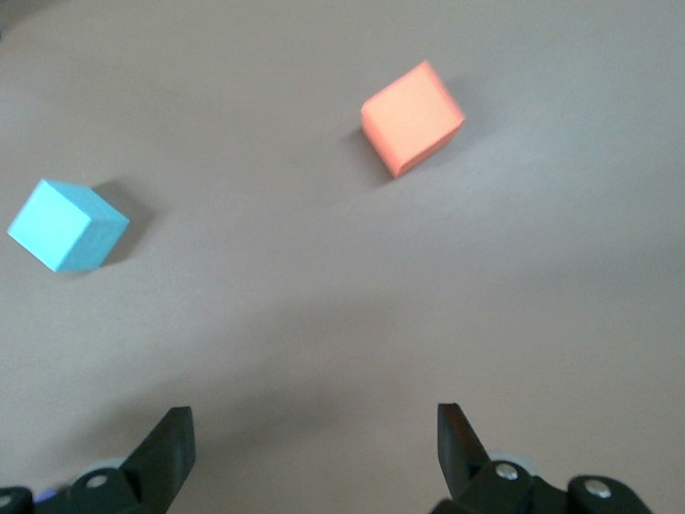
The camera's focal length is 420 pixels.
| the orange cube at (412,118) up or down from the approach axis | up |
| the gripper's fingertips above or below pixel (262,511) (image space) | above |
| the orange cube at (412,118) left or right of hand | right |
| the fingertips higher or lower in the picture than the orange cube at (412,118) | lower |
